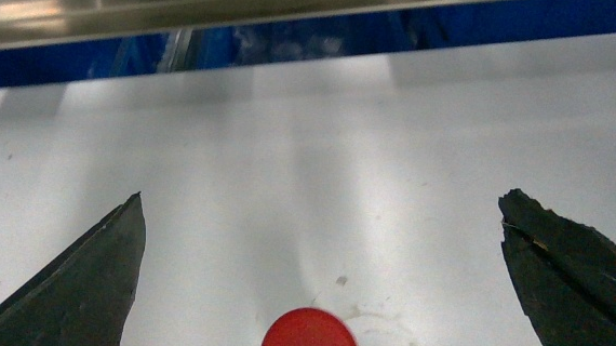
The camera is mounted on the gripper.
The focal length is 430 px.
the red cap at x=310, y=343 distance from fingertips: 9 cm
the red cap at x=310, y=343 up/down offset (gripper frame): 9 cm down
